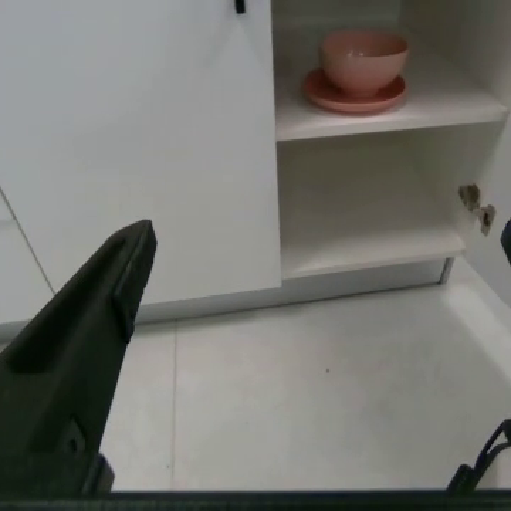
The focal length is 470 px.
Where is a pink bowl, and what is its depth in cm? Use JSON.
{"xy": [362, 73], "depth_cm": 69.1}
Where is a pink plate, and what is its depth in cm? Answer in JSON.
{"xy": [324, 94], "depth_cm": 71.5}
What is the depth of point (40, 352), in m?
0.084
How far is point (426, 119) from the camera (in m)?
0.707
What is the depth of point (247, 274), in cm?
79.5
